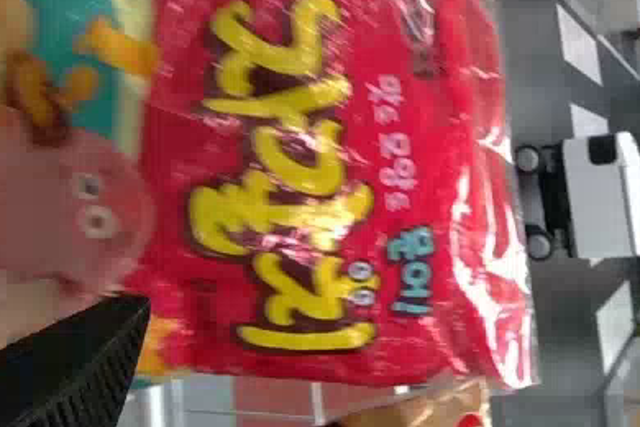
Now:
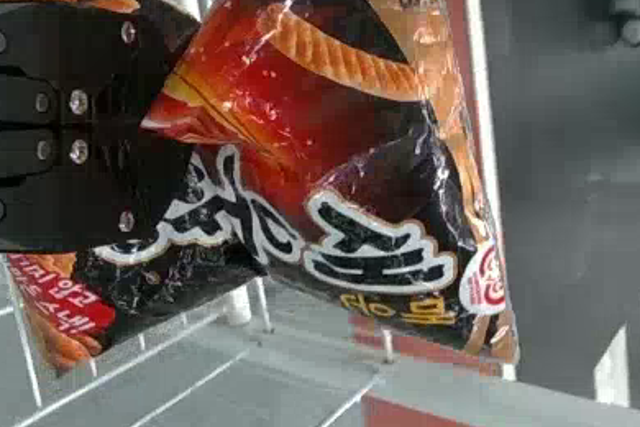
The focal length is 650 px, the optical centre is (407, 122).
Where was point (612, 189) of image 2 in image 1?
[528, 411]
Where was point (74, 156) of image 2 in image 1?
moved
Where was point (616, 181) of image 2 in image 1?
[531, 401]
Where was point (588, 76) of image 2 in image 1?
hidden
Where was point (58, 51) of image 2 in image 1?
moved
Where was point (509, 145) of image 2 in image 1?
hidden
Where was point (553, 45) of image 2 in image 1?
hidden
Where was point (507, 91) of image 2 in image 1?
hidden
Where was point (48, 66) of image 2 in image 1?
moved
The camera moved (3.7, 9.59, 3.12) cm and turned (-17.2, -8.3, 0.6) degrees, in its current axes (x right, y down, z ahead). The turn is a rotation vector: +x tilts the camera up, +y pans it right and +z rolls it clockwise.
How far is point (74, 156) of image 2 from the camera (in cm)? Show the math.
In image 1: it moved, so can't triangulate
Depth ≈ 13.1 cm
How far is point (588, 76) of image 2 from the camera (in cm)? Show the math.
In image 1: hidden, so can't triangulate
Depth ≈ 337.8 cm
